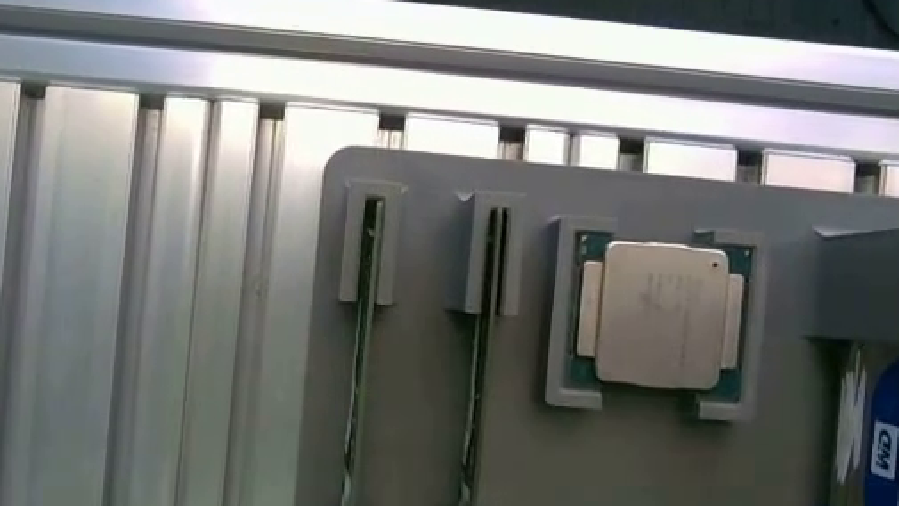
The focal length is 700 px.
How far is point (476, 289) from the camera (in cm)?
20.3
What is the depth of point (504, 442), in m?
0.22
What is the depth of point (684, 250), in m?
0.21
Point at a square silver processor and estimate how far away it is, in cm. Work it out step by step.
Location: (659, 303)
Endpoints: (579, 309), (737, 322)
Size in pixels = √((737 - 579)² + (322 - 309)²) = 159 px
Physical size ≈ 4.8 cm
Distance from the camera = focal length · physical size / size in pixels = 700 · 4.8 / 159 = 21.1 cm
